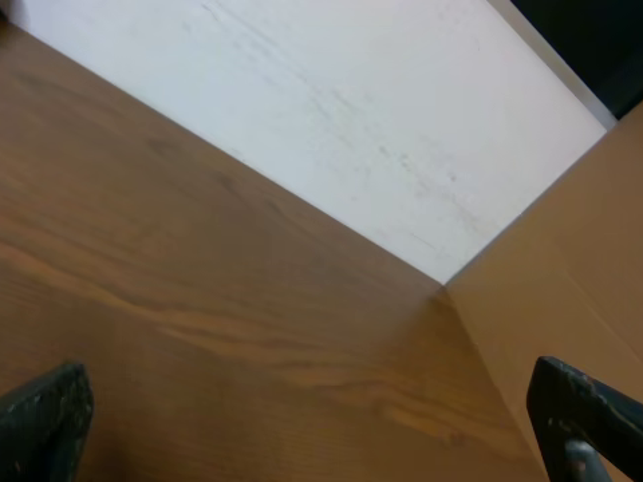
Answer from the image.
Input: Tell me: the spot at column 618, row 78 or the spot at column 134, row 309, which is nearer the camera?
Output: The spot at column 134, row 309.
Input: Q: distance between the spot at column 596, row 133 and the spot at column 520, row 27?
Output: Around 21.8 centimeters.
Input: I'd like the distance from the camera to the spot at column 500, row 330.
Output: Around 65.1 centimeters.
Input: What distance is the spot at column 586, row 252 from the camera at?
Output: Around 60.4 centimeters.
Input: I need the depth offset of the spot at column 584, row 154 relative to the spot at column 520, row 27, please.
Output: Around 11.5 centimeters.
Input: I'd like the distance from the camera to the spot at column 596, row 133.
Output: Around 66.6 centimeters.
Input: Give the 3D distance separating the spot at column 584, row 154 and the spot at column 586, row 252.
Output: Around 17.4 centimeters.
